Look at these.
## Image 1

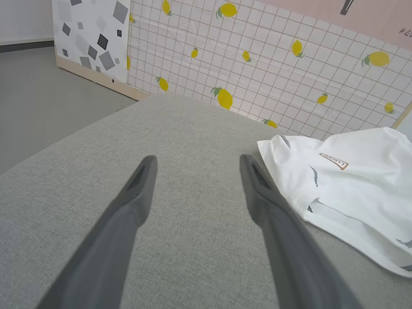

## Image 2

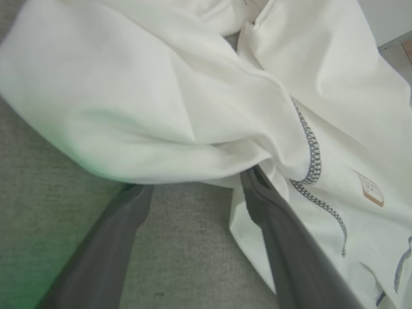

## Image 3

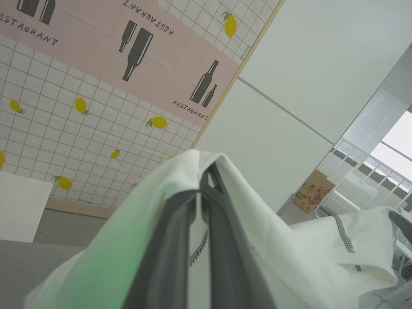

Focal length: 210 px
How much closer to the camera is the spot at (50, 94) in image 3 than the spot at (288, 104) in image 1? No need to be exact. 30 cm.
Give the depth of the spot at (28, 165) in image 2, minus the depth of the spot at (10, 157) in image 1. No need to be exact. -61 cm.
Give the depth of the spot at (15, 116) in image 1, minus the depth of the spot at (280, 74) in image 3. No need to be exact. -33 cm.
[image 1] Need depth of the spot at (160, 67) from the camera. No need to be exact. 103 cm.
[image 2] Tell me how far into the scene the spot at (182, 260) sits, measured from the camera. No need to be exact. 10 cm.
